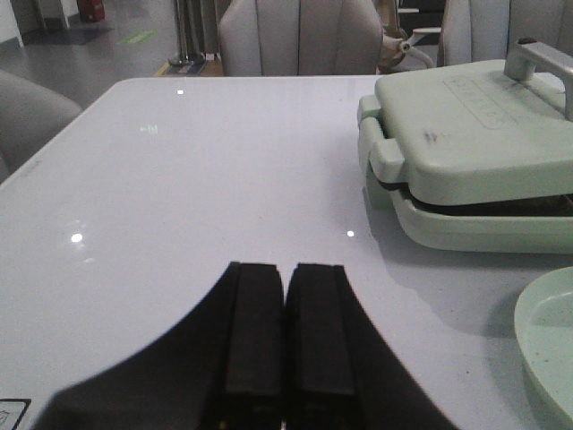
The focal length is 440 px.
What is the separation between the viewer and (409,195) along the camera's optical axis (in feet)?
1.199

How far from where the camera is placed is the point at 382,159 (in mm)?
375

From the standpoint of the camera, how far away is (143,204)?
1.566ft

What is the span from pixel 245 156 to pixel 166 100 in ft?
0.919

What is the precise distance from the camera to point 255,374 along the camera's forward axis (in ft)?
0.247

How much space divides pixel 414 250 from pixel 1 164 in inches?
23.74

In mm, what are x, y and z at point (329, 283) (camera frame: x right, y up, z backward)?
(10, -21, -105)

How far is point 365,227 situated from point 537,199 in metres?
0.150

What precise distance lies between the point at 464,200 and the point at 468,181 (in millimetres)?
15

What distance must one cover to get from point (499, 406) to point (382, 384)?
9.72 inches

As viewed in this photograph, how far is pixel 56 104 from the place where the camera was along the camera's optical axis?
709 mm

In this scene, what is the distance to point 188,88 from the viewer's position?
2.771 ft

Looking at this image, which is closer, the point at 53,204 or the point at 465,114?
the point at 465,114

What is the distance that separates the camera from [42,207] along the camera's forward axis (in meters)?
0.475

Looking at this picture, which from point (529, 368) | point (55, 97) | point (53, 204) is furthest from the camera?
point (55, 97)

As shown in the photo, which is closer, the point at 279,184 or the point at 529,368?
the point at 529,368

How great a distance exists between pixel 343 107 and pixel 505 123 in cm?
38.7

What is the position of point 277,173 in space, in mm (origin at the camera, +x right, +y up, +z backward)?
(-11, 27, -538)

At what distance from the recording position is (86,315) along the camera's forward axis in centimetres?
33.9

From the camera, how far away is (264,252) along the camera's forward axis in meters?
0.402

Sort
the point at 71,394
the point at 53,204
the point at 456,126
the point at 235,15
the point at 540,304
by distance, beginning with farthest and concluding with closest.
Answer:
the point at 235,15 > the point at 53,204 > the point at 456,126 > the point at 540,304 > the point at 71,394

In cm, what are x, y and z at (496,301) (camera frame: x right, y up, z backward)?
(16.4, -8.3, -34.7)

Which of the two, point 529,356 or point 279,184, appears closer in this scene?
point 529,356
